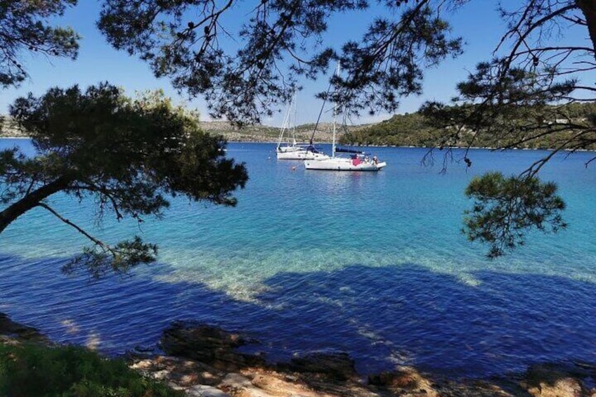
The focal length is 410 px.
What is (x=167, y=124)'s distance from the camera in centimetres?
691

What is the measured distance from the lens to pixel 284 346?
9.32 metres

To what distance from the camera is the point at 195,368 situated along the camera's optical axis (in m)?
7.77

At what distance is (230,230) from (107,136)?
15381mm

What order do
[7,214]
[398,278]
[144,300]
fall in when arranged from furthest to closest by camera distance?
[398,278], [144,300], [7,214]

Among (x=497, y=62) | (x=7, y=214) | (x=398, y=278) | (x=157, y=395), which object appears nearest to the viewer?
(x=157, y=395)

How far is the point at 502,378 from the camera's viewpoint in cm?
809

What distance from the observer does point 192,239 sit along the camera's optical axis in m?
19.0

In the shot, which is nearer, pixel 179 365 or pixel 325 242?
pixel 179 365

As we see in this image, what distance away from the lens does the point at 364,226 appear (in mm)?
23047

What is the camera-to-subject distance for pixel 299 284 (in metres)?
13.4

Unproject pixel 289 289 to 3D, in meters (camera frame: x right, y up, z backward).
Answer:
(-0.27, -2.85, -12.84)

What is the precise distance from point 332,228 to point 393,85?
16517 millimetres

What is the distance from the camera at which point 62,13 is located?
7.82 metres

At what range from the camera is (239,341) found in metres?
9.46

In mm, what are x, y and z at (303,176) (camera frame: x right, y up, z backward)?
(749, 2821, -51656)

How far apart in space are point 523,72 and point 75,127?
6.62 metres

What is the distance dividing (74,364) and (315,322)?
6.76 m

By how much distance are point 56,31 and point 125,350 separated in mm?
6544

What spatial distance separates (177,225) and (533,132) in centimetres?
1872

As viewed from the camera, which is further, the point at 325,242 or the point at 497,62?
the point at 325,242

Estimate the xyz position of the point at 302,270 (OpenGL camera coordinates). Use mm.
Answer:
(166, -2608, -14984)

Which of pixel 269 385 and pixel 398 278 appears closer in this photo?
pixel 269 385
